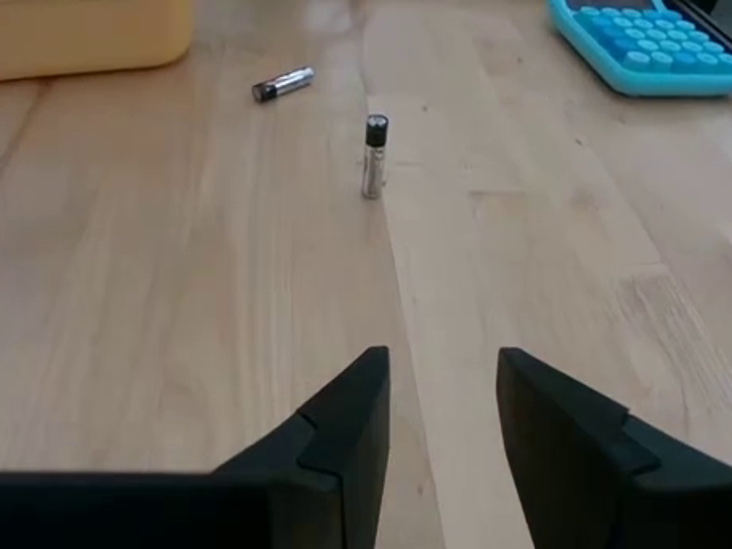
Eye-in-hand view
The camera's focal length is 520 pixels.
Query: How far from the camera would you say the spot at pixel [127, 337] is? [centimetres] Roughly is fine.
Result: 21
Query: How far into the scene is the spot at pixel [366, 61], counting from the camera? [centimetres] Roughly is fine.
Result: 37
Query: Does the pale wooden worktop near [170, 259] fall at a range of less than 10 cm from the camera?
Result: No
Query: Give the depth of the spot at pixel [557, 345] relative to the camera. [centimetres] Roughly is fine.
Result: 22
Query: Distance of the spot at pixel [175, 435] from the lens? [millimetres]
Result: 180
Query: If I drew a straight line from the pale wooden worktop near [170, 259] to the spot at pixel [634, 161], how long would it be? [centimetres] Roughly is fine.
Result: 27
